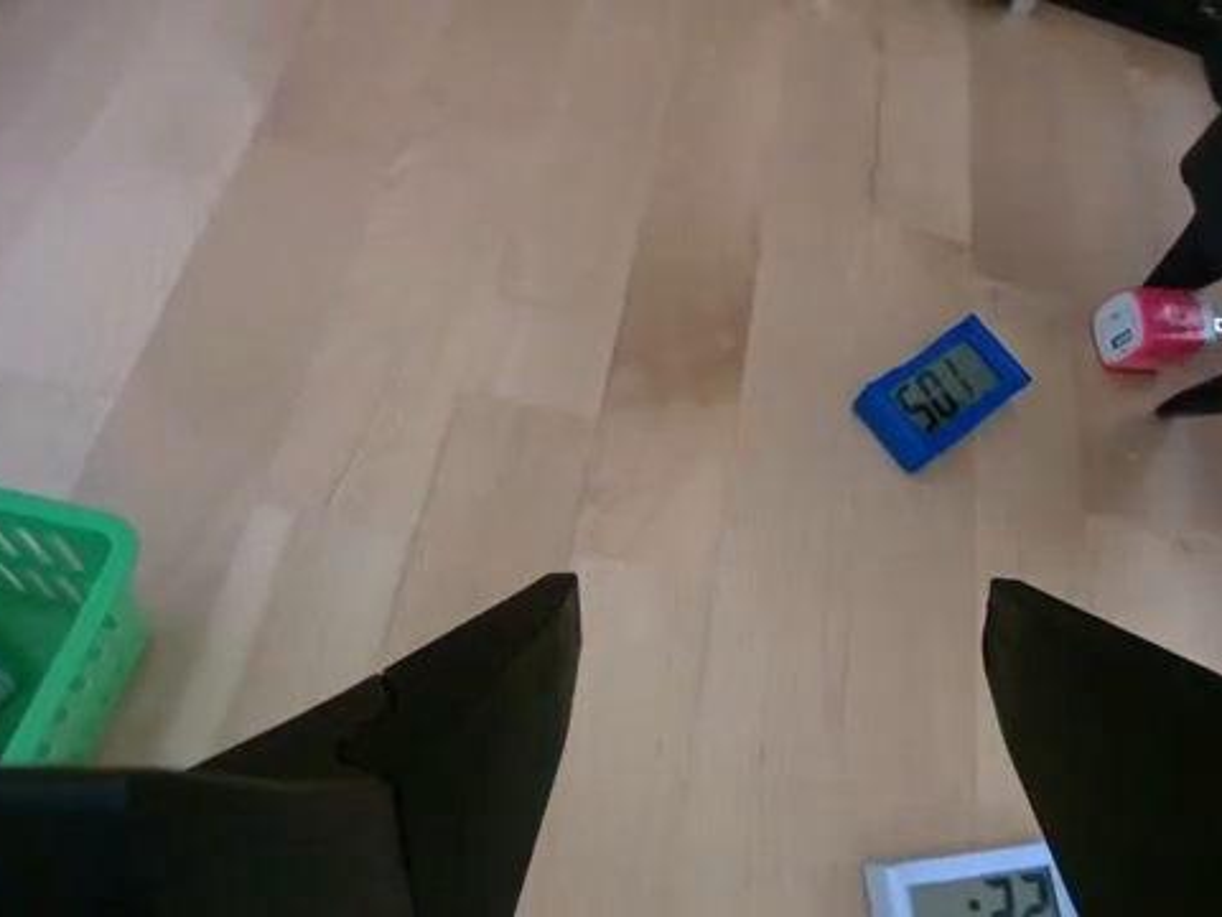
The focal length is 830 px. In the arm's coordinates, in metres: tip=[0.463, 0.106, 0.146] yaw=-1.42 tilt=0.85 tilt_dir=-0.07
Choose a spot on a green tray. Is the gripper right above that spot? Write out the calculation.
Green tray: at (34, 599)
Spot straight below the gripper: (619, 760)
Offset right in the picture ≈ -0.156 m
Offset up in the picture ≈ 0.033 m
Picture right, in the arm's axes = (cos(yaw), sin(yaw)) = (cos(-1.42), sin(-1.42)) = (0.150, -0.989)
Picture up, in the arm's axes = (-sin(yaw), cos(yaw)) = (0.989, 0.150)
Move = offset right · picture right + offset up · picture up = -0.156 · (0.150, -0.989) + 0.033 · (0.989, 0.150) = (0.009, 0.159) m
Goal = tip + move = (0.463, 0.106) + (0.009, 0.159) = (0.472, 0.265) m
Distance to move = √(0.009² + 0.159²) = 0.159 m
Lined up (within 0.02 m)? 0.159 ≥ 0.02, so no
